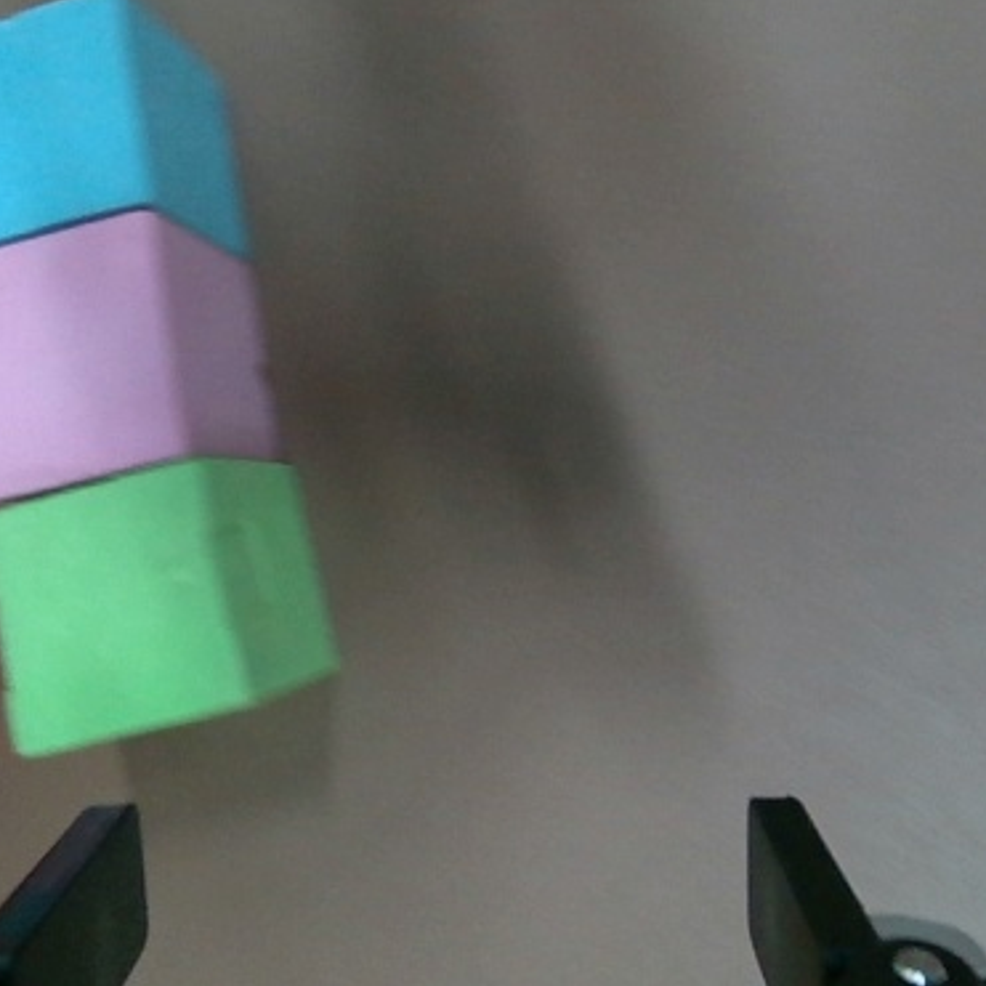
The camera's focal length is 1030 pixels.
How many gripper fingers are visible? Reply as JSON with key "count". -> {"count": 2}
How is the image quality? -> Dim, slightly blurry and grainy
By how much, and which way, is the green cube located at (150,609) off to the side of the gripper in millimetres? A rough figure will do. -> 73 left
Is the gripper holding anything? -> No, nothing is between its fingers.
